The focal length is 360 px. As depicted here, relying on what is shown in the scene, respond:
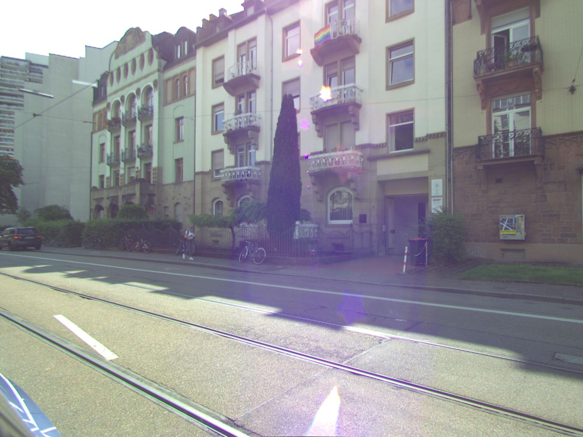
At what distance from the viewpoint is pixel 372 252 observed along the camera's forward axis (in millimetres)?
18648

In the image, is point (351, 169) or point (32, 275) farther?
point (351, 169)

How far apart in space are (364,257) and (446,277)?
22.6 feet

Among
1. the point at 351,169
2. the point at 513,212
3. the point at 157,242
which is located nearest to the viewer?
the point at 513,212

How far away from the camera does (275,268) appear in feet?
47.3

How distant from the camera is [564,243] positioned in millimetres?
13738

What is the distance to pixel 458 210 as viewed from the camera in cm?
1635

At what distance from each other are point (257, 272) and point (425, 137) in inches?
408

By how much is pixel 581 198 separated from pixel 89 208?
4468 cm

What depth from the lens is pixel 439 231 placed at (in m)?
14.2

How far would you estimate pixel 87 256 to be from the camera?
21619mm

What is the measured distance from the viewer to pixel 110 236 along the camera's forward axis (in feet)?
83.1

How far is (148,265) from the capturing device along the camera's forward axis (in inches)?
661

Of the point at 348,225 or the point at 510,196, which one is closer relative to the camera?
the point at 510,196

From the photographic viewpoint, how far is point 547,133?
14.2 m

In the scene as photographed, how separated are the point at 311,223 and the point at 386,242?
4.75m

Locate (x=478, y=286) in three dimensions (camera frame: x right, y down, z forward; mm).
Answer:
(5042, 1775, 9582)

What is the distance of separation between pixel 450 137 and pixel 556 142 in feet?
13.8

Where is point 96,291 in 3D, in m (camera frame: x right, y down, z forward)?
(-4.61, 1.68, 8.82)

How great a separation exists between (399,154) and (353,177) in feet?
8.34

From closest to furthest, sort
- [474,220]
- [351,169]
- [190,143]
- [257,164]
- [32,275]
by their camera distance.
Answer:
[32,275]
[474,220]
[351,169]
[257,164]
[190,143]

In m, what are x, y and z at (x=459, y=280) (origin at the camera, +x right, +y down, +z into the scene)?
(4.98, 1.79, 10.57)

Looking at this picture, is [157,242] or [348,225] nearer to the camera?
[348,225]
